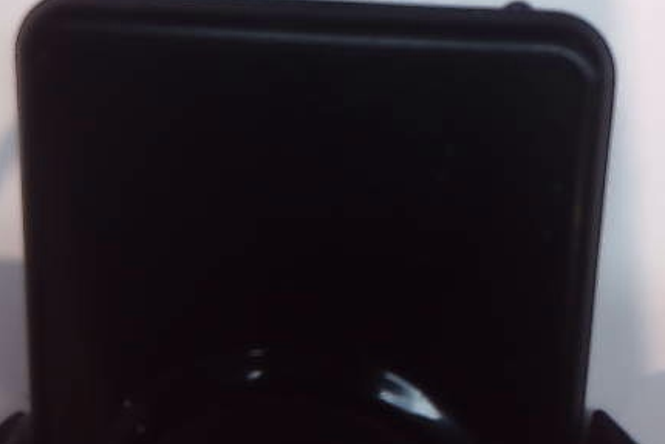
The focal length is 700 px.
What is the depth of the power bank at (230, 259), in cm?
8.3
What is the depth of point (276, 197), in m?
0.080
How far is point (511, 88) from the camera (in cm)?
7.8
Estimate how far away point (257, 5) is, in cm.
7.9
